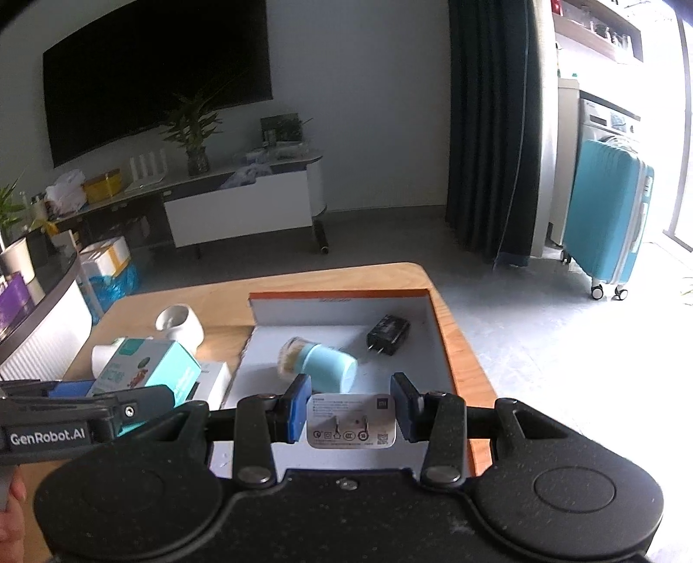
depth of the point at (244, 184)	45 inches
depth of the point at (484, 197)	48 inches
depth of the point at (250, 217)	47 inches
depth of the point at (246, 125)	53 inches
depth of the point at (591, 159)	38 inches
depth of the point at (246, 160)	49 inches
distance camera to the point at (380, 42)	46 inches
